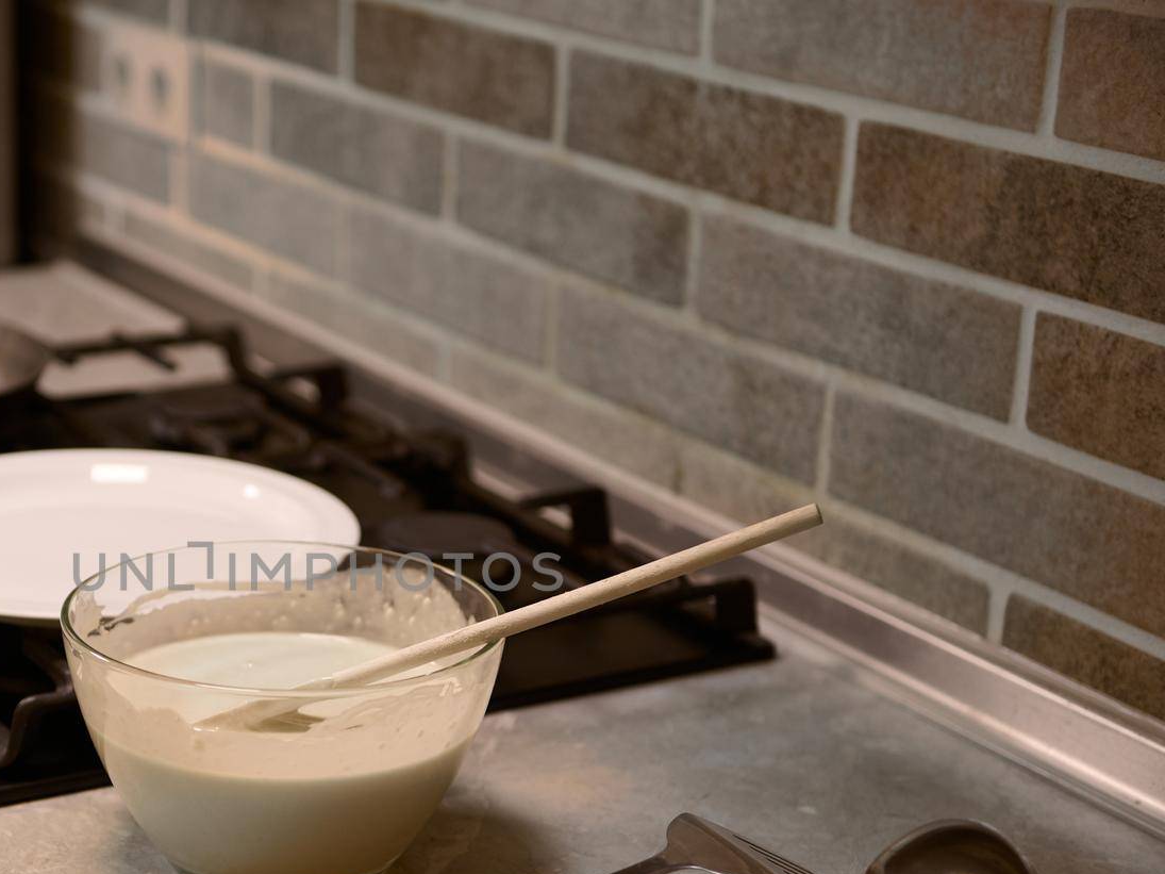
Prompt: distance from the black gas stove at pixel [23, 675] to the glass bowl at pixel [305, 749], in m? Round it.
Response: 0.3 m.

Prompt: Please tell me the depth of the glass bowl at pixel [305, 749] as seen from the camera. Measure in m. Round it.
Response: 1.0 m.

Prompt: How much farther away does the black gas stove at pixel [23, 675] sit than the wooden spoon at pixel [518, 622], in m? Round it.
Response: 0.2 m.

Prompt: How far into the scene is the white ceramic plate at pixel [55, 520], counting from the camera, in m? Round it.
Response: 1.4 m.

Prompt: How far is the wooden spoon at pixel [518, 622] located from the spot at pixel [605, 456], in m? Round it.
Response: 0.5 m.

